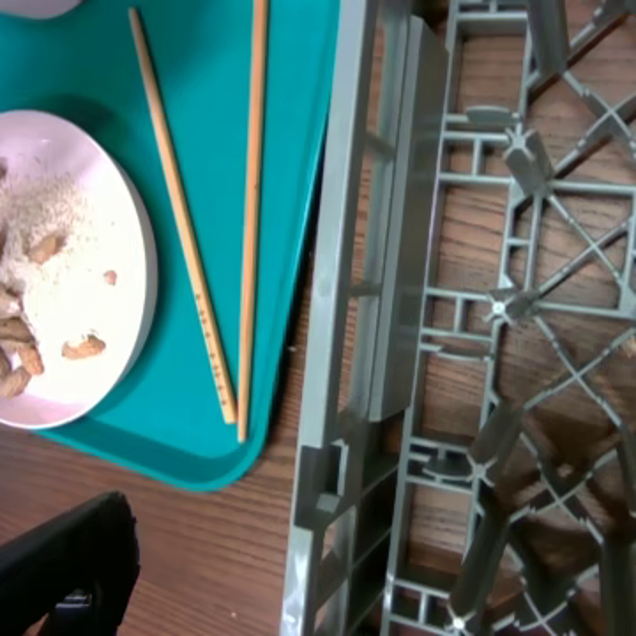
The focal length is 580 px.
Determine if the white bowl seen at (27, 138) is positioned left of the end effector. Yes
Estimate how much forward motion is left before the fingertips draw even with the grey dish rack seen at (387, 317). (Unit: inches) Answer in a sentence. The approach depth from the fingertips to the grey dish rack seen at (387, 317) is about 5.3 inches.
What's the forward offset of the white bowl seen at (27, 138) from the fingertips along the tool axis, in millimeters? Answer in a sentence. The approach depth from the fingertips to the white bowl seen at (27, 138) is about 284 millimeters.
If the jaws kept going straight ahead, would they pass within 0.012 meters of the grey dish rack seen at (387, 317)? No
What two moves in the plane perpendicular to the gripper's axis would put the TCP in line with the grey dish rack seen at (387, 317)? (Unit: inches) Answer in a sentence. To line the gripper up with the grey dish rack seen at (387, 317) in its own frame, it should move 0.3 inches left and 0.9 inches down.
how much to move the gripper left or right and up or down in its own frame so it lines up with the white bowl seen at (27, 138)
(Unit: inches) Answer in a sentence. In gripper coordinates, pointing the fingers straight at the white bowl seen at (27, 138) calls for a shift of 9.1 inches left and 1.0 inches up.
